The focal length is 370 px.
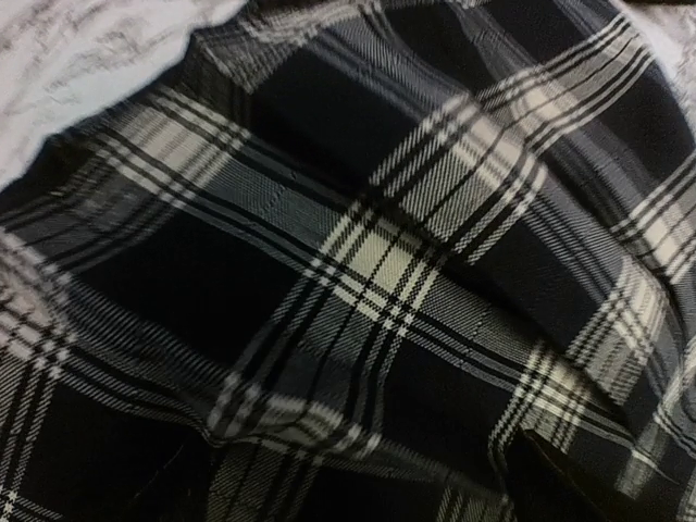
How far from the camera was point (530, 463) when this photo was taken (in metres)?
0.079

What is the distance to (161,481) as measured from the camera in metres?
0.068

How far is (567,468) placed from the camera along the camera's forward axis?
0.216 feet

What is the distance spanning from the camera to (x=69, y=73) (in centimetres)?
14.5

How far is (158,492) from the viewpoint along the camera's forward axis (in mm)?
65

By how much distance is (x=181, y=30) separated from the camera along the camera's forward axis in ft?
0.514

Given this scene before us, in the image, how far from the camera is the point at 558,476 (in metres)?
0.064

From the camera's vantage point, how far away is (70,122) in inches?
5.60

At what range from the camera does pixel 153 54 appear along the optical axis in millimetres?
153
